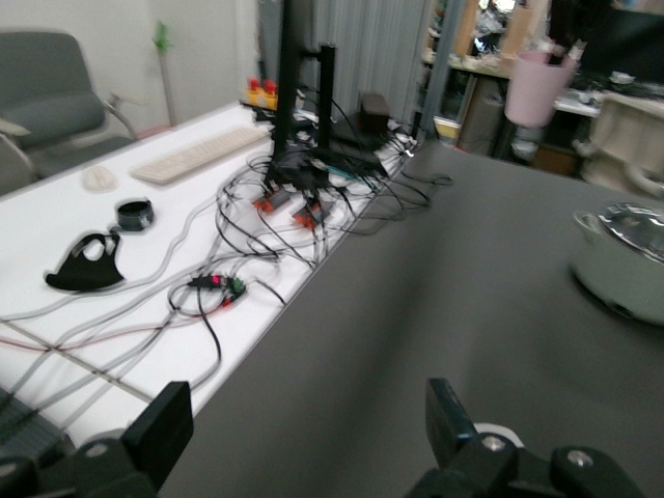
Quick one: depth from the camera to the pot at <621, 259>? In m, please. Approximately 0.717 metres
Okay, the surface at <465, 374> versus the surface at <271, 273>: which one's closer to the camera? The surface at <465, 374>
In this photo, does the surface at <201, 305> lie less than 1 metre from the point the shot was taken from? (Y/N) Y
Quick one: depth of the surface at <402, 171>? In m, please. Approximately 1.178 metres
